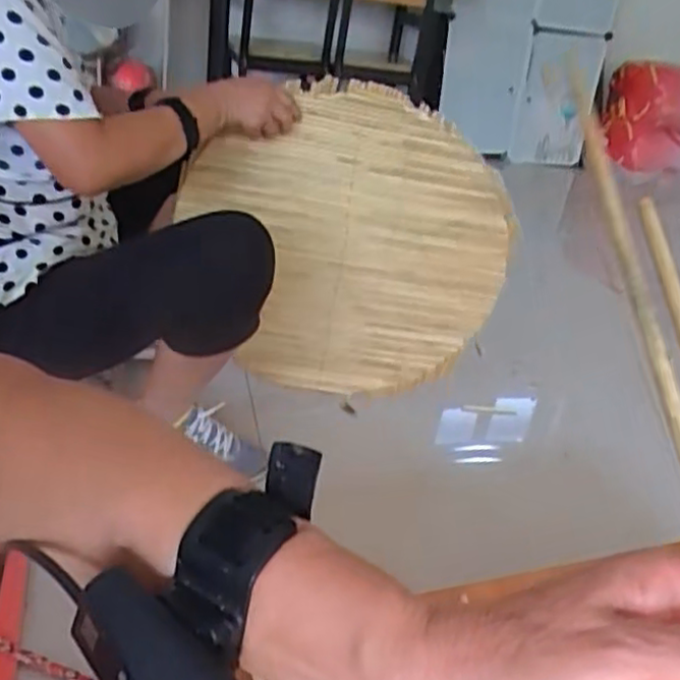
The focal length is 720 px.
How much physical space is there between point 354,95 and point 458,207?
247mm

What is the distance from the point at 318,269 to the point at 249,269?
0.262 meters

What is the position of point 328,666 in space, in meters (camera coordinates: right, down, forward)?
(-0.004, 0.115, 0.254)

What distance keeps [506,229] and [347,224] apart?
241mm

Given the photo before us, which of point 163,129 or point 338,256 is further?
point 338,256

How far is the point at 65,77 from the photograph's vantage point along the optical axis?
29.45 inches

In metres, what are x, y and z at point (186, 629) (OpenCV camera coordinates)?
(-0.056, 0.106, 0.264)

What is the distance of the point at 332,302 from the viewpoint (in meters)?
1.166

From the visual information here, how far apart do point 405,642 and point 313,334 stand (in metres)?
0.975

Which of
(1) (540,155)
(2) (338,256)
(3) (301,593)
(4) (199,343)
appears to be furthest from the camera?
(1) (540,155)

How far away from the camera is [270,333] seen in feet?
4.004

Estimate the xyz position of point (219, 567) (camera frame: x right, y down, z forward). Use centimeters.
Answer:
(-4.6, 8.6, 27.2)

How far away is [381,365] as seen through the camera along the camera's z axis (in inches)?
48.74

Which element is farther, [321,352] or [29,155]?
[321,352]

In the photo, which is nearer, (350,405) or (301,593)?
(301,593)

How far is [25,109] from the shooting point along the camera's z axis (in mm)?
749

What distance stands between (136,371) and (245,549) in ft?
2.345

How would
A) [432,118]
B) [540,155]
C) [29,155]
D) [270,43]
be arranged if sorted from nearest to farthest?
1. [29,155]
2. [432,118]
3. [270,43]
4. [540,155]

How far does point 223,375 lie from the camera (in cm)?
128.3

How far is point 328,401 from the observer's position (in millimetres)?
1282

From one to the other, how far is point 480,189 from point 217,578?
87.7 centimetres

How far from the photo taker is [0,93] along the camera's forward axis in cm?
74.0

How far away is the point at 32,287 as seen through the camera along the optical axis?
0.890 meters
